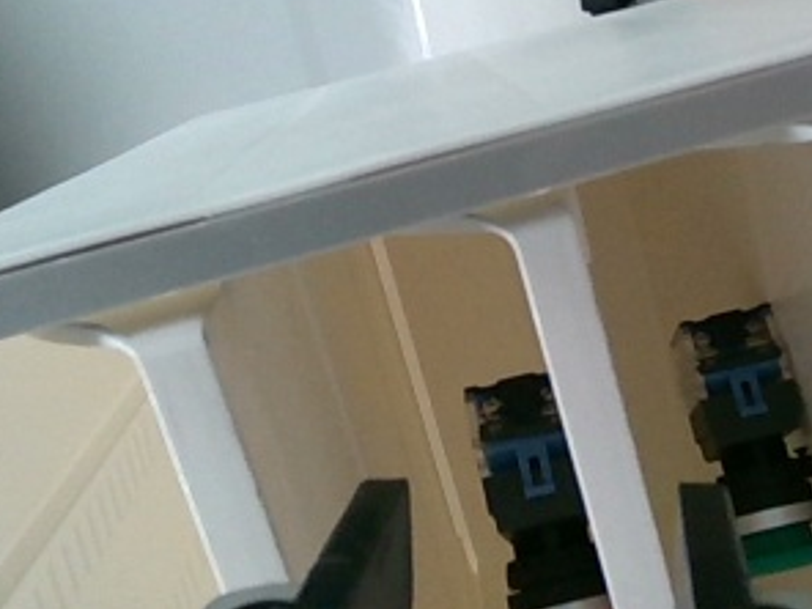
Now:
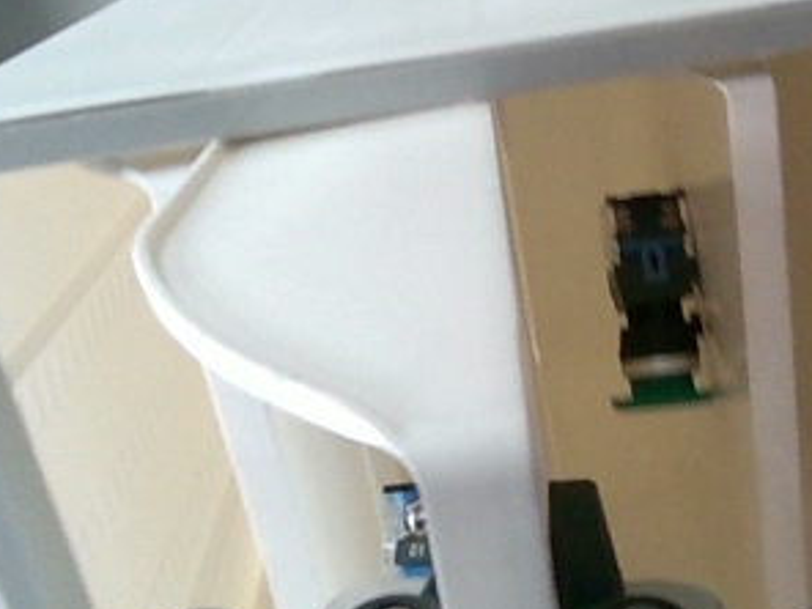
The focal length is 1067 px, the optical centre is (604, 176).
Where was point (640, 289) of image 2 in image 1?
[735, 427]
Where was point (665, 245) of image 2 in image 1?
[757, 371]
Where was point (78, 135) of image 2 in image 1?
[36, 286]
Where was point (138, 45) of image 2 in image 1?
[116, 191]
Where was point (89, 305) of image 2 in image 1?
[72, 523]
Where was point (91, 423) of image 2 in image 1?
out of view
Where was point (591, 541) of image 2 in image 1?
on the gripper
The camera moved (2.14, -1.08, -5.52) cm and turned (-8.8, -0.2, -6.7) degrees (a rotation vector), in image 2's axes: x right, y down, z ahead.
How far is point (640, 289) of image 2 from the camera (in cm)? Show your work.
In image 1: (735, 427)
Lens distortion: small
With the camera's turn undone = (735, 427) rotated by (8.8, 0.2, 6.7) degrees = (715, 273)
Disparity in x = 715 − 640 = 75 px
Pixels from centre = 715 − 604 = 111 px
Depth = (focal length × move right − pixels from centre × move ahead) ÷ disparity = (1067 × 2.14 − 111 × (-5.52)) ÷ 75 = (2283.38 − (-612.72)) ÷ 75 = 2896.1 ÷ 75 = 38.6 cm
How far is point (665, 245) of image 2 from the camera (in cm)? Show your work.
In image 1: (757, 371)
Lens distortion: small
With the camera's turn undone = (757, 371) rotated by (8.8, 0.2, 6.7) degrees = (744, 222)
Disparity in x = 744 − 665 = 79 px
Pixels from centre = 744 − 604 = 140 px
Depth = (focal length × move right − pixels from centre × move ahead) ÷ disparity = (1067 × 2.14 − 140 × (-5.52)) ÷ 79 = (2283.38 − (-772.8)) ÷ 79 = 3056.18 ÷ 79 = 38.7 cm
